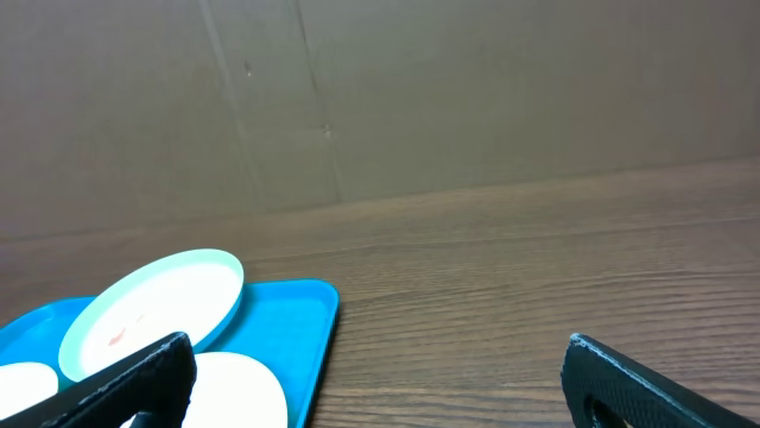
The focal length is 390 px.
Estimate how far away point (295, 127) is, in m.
0.611
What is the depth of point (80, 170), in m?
0.695
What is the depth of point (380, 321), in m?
0.377
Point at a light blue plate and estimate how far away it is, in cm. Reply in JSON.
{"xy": [156, 302], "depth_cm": 45.2}
